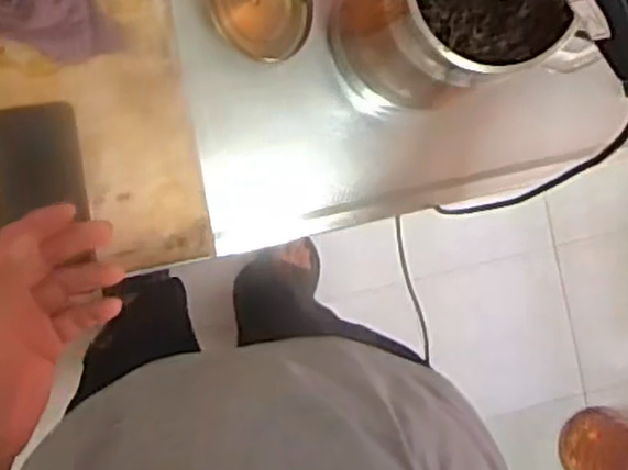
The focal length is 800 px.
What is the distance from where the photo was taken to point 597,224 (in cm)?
160.5

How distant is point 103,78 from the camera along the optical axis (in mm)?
691

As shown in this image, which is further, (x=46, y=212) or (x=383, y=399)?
(x=383, y=399)

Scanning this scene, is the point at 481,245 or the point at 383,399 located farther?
the point at 481,245

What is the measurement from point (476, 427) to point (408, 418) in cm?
8.8

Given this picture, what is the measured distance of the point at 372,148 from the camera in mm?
774

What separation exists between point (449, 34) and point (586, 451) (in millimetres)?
1339

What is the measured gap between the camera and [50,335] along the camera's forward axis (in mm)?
518

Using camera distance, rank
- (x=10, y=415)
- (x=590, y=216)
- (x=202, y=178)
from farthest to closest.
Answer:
(x=590, y=216) > (x=202, y=178) > (x=10, y=415)

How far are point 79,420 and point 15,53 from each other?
1.047 feet

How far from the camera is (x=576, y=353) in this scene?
168.4cm

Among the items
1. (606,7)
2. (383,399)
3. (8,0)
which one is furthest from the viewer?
(8,0)

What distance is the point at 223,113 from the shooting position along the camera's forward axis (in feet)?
2.410

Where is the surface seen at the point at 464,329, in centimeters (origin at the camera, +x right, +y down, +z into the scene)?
(30.6, 19.3, 169.9)

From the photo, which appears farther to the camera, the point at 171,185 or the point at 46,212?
the point at 171,185

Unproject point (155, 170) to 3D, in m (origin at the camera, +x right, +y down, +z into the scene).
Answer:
(-0.143, -0.058, 0.705)

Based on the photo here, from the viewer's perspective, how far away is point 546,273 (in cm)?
165.9

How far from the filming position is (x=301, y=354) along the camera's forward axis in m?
0.623

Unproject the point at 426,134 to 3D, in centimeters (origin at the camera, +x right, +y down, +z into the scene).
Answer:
(10.7, -9.8, 77.5)

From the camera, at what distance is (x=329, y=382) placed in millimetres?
569

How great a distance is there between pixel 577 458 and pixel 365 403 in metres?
1.268

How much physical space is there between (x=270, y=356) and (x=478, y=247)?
1113mm

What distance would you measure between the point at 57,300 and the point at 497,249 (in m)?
1.273
